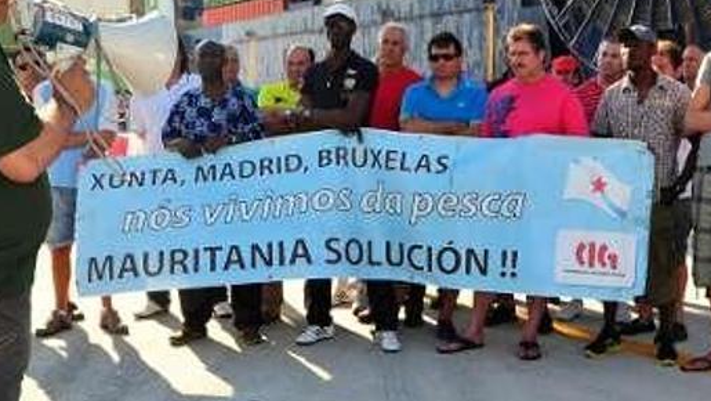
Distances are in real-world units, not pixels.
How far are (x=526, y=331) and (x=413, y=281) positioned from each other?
72cm

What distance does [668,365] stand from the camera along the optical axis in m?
5.34

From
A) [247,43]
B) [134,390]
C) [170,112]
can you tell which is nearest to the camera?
[134,390]

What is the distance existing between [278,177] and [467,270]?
1238mm

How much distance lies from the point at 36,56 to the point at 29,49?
25 millimetres

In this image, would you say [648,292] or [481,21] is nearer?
[648,292]

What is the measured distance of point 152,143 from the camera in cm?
660

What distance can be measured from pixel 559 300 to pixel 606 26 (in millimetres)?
8851

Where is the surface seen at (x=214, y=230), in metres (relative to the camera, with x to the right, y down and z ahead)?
(-0.83, 0.18, 5.94)

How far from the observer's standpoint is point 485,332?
244 inches

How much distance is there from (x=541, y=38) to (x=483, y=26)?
12.3 meters

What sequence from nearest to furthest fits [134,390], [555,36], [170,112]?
[134,390]
[170,112]
[555,36]

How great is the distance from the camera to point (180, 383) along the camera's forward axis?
519 centimetres

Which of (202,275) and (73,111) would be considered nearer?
(73,111)

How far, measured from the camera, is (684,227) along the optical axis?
19.2ft

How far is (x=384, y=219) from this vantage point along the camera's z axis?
587cm

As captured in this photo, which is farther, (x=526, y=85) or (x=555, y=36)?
(x=555, y=36)

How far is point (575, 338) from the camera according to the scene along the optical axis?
20.0ft

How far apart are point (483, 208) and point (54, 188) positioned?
2737mm

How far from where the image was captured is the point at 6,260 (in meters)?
2.57

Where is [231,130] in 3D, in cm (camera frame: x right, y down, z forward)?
(-74, -41, 603)

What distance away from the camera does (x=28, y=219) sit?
2611 millimetres

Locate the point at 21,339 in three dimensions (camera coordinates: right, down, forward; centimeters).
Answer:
(-87, 36, 265)
